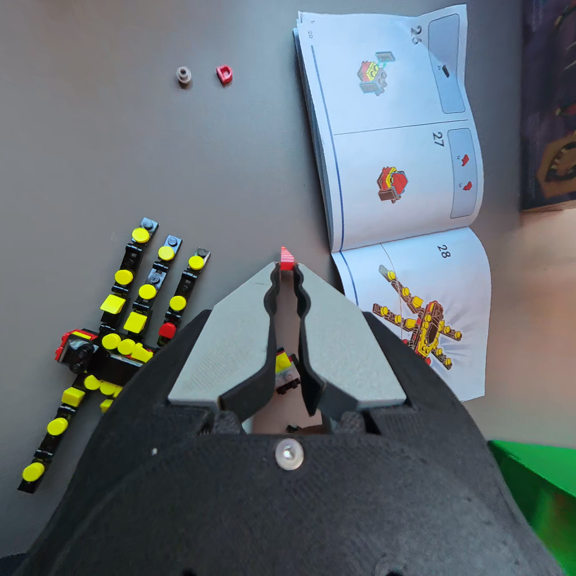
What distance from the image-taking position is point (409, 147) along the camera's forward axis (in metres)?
0.146

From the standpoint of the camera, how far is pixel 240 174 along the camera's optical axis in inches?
5.84

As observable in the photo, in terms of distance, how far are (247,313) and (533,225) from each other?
8.85 inches

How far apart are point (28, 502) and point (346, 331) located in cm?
22.0

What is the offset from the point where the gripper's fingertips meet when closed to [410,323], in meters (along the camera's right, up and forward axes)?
(0.082, -0.038, 0.009)

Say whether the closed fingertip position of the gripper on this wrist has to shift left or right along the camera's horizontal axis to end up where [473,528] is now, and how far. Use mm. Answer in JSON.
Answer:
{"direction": "right", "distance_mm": 32}

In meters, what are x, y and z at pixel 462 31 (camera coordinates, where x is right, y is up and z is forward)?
(0.105, 0.153, 0.145)

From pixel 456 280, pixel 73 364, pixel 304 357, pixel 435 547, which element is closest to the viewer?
pixel 435 547

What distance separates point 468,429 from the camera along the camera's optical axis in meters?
0.058

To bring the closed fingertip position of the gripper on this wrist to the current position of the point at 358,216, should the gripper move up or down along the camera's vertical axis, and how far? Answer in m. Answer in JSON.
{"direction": "up", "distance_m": 0.030}

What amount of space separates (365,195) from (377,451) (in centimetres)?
13.2

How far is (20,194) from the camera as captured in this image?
0.133 m

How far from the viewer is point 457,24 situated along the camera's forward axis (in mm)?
144

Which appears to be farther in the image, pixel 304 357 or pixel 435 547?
pixel 304 357

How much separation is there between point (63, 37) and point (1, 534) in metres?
0.287

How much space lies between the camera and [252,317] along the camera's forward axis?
0.301 feet

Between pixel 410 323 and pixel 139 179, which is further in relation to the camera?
pixel 410 323

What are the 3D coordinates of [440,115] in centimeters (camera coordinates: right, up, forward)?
(9.4, 10.6, 14.9)

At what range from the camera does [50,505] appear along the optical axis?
149 millimetres

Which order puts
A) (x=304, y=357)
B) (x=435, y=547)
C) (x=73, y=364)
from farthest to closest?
(x=73, y=364) → (x=304, y=357) → (x=435, y=547)

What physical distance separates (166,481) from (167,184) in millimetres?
146

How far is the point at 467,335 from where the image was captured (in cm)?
17.2

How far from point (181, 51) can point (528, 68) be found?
22.4 centimetres

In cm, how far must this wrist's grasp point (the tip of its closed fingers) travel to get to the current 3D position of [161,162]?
9.5

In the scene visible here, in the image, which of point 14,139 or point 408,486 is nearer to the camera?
point 408,486

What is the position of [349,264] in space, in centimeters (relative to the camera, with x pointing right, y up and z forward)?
(4.0, 1.5, 15.6)

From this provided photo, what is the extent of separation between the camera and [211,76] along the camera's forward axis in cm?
14.1
